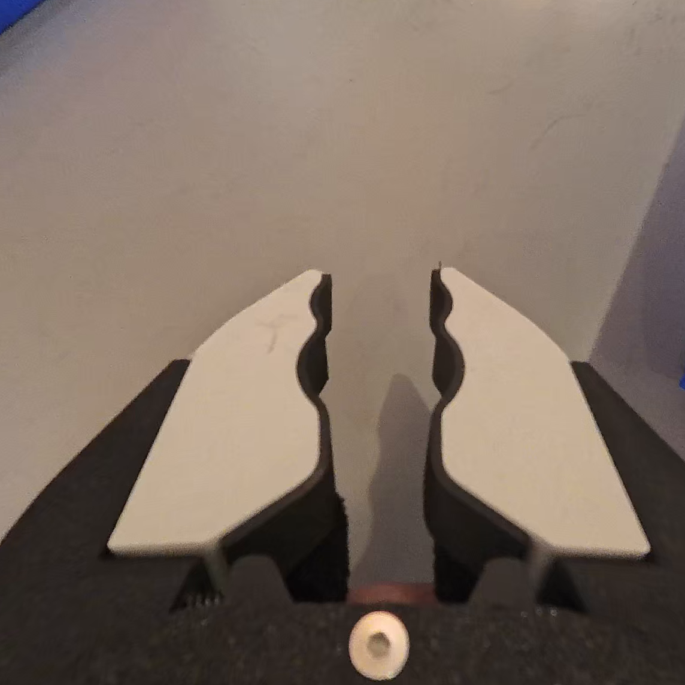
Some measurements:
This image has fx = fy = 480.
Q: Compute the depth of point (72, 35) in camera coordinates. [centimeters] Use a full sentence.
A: Along the camera's viewing axis, point (72, 35) is 34.1 cm out.
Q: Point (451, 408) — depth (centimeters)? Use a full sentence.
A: The z-distance from the camera to point (451, 408) is 8.2 cm.
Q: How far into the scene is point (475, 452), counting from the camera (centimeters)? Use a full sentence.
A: The distance from the camera to point (475, 452) is 7.4 cm.
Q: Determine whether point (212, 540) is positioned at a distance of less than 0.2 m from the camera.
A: yes
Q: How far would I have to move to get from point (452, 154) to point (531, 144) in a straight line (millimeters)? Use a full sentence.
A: The distance separating point (452, 154) and point (531, 144) is roughly 38 mm.
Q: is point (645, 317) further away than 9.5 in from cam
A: no
